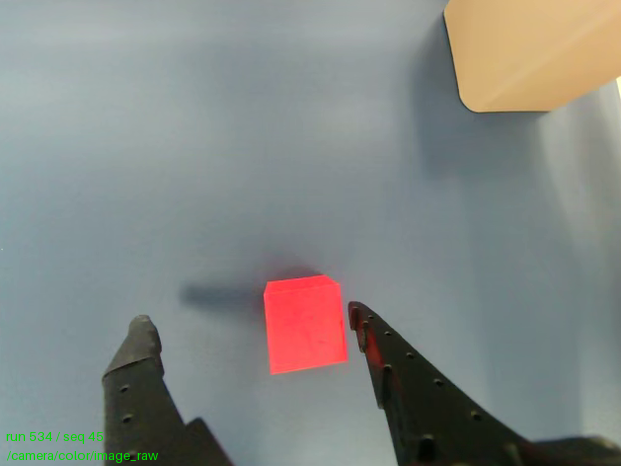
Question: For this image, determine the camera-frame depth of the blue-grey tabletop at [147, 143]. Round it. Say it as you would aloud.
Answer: Eighteen centimetres.

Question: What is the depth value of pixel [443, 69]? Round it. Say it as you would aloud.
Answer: Twenty centimetres.

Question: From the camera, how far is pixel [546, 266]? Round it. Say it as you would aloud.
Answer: Twenty-one centimetres.

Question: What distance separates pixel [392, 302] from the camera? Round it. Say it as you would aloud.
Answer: Nineteen centimetres.

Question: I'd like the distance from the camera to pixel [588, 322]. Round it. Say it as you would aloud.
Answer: Twenty-one centimetres.

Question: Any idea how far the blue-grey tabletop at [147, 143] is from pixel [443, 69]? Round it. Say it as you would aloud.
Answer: Seventeen centimetres.

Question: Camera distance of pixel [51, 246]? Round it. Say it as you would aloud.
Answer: Seventeen centimetres.

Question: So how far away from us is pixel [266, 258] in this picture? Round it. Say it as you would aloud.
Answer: Eighteen centimetres.

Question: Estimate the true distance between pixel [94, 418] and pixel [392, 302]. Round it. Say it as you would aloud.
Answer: Seventeen centimetres.

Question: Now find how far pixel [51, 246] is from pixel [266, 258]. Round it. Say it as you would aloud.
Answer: Eleven centimetres.

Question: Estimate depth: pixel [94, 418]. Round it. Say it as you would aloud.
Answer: Seventeen centimetres.

